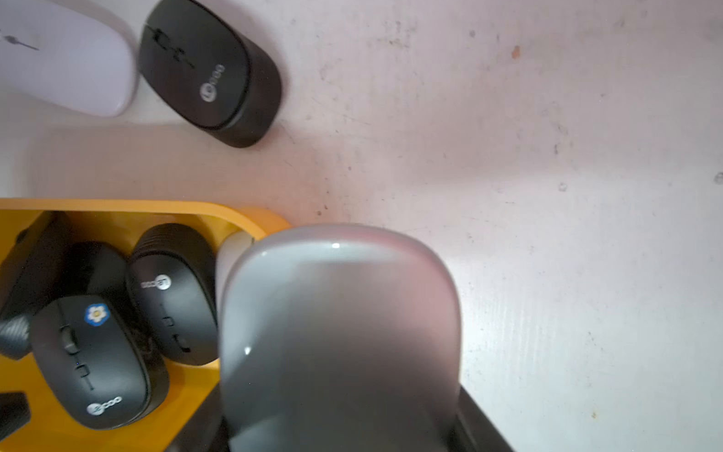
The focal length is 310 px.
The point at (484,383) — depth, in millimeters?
~219 millimeters
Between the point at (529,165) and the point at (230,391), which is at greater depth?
The point at (529,165)
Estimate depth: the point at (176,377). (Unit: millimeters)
~237 millimeters
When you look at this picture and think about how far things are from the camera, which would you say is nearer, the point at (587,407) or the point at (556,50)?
The point at (556,50)
